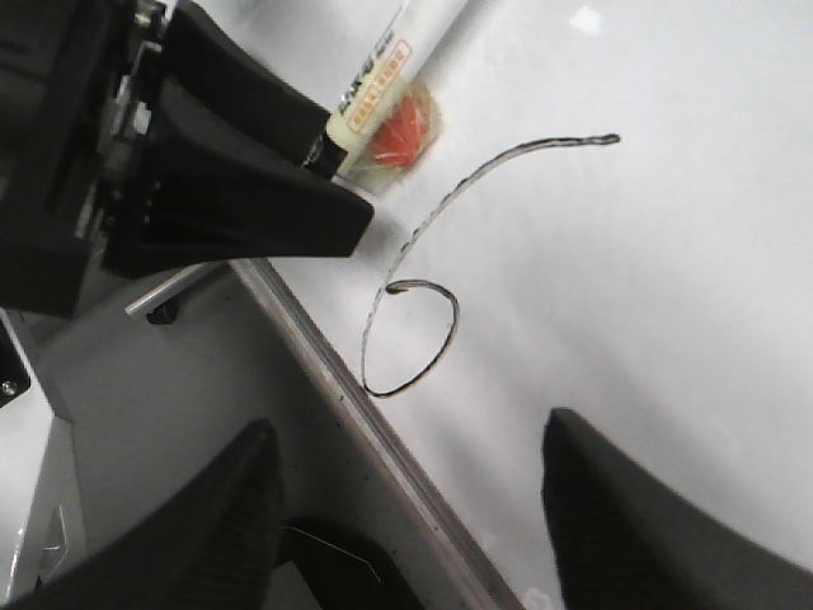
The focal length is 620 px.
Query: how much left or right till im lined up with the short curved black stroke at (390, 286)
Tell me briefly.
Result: Probably 0.7 centimetres to the left.
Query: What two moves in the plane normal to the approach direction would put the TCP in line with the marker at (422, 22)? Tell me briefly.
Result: Roughly 0.4 centimetres to the right and 8.1 centimetres up.
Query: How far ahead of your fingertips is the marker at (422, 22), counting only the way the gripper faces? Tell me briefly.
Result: Estimated 11.2 centimetres.
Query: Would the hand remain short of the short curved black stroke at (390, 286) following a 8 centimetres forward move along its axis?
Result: Yep.
